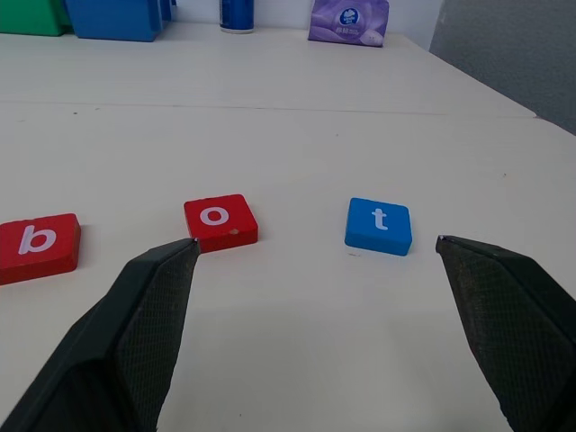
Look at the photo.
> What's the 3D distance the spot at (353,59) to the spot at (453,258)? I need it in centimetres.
45.0 centimetres.
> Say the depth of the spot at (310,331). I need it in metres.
0.136 metres.
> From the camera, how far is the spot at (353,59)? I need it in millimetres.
483 millimetres.
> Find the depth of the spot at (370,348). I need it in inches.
5.2 inches.
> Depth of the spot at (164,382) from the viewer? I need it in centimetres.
7.6 centimetres.
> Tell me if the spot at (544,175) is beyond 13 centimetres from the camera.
Yes.
